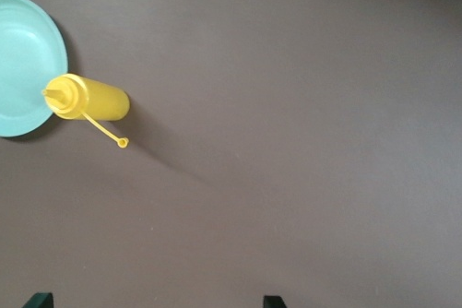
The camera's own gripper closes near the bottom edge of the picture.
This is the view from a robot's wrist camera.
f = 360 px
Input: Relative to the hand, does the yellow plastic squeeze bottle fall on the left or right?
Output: Left, as far as I can tell.
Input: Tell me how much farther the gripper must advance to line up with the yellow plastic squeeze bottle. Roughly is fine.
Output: I'd say 10 inches.
